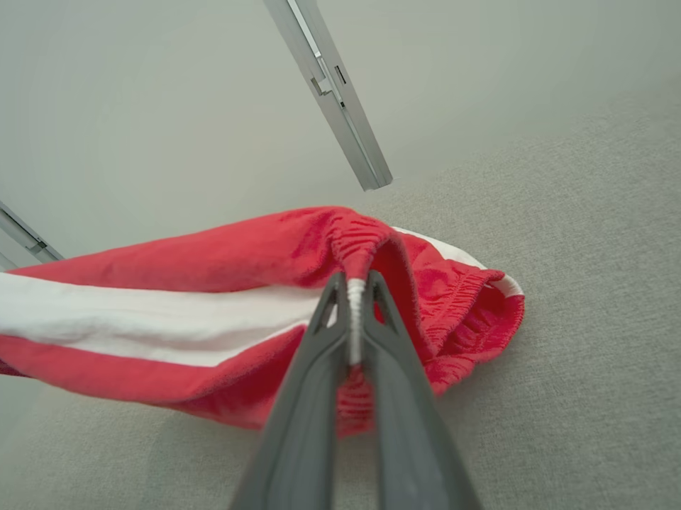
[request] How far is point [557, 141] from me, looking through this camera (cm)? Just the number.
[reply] 36.8
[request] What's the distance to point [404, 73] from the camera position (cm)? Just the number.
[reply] 65.4
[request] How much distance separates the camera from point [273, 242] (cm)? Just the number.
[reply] 12.0
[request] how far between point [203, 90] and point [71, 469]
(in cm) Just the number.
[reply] 68.0
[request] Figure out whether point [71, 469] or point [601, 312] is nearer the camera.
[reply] point [601, 312]
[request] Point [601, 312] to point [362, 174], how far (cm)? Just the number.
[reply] 63.7
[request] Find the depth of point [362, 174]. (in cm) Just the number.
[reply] 79.6
